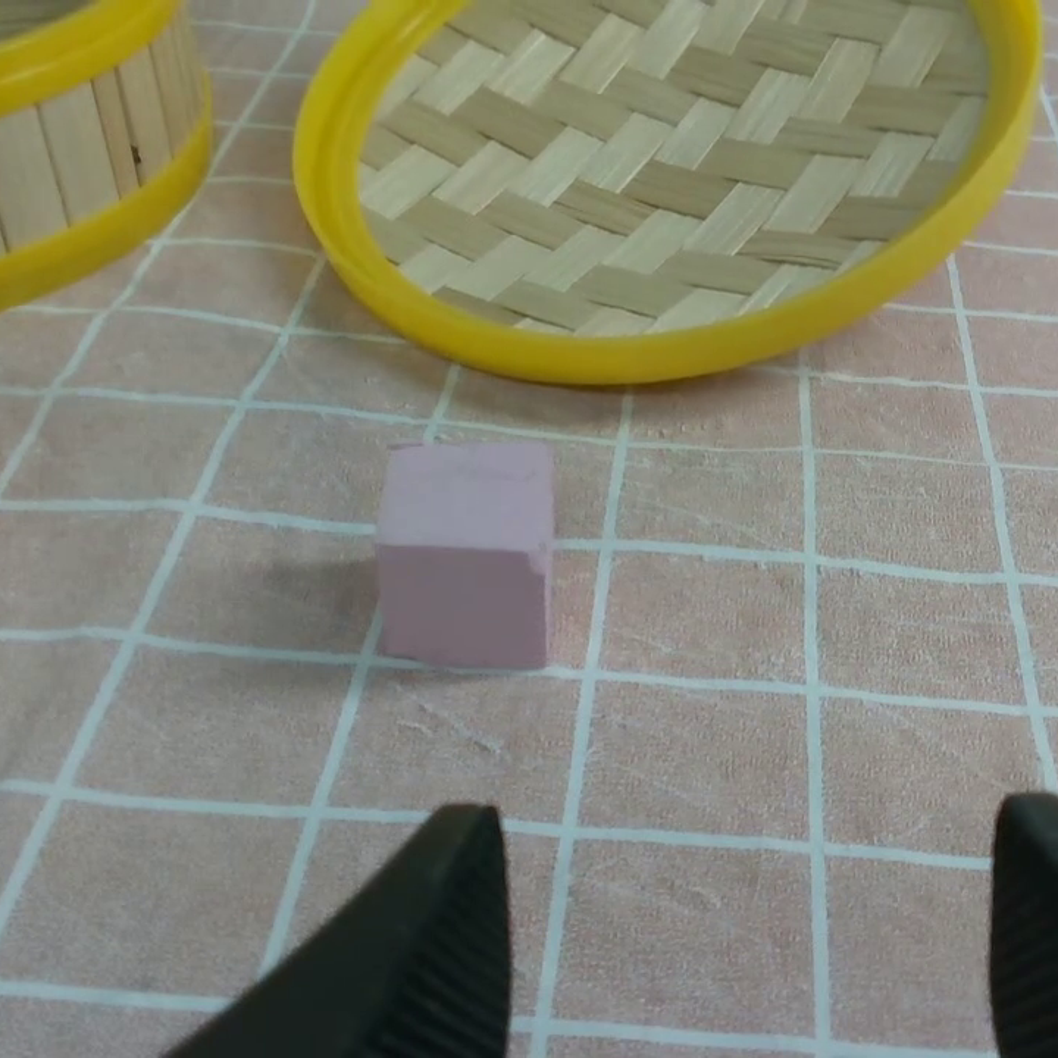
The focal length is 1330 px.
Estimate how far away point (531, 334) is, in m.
0.35
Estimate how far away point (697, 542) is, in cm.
31.9
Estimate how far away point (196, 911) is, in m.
0.24
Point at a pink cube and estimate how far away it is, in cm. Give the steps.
Location: (466, 504)
Edges: (465, 444), (465, 666)
Apparent span = 666 - 444 = 222 px
Real span ~ 4.7 cm
Distance from the camera = focal length * real span / apparent span = 1330 * 4.7 / 222 = 28.2 cm
